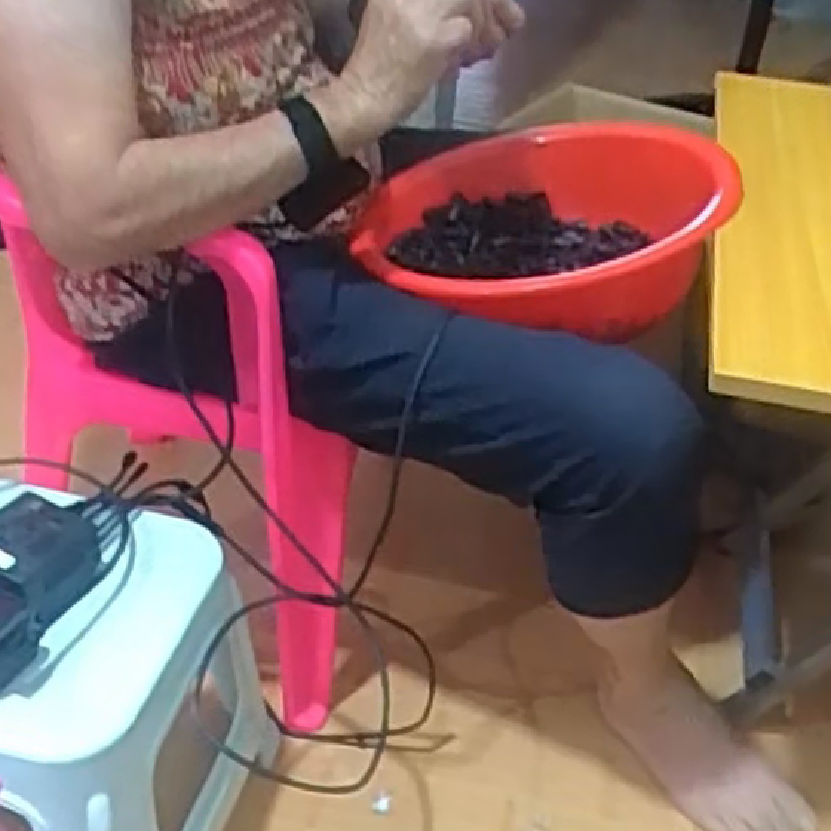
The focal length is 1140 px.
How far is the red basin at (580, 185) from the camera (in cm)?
102.4
